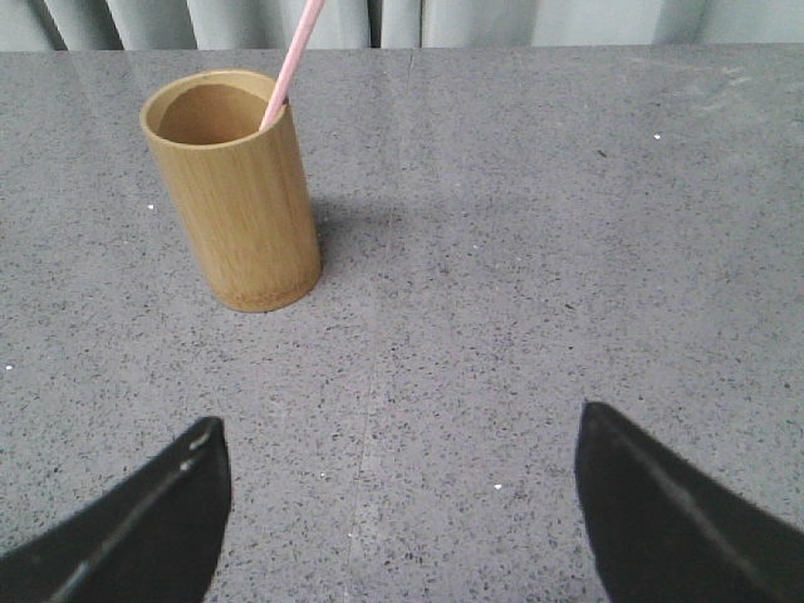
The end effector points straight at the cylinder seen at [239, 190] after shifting 89 mm left and 3 mm up.
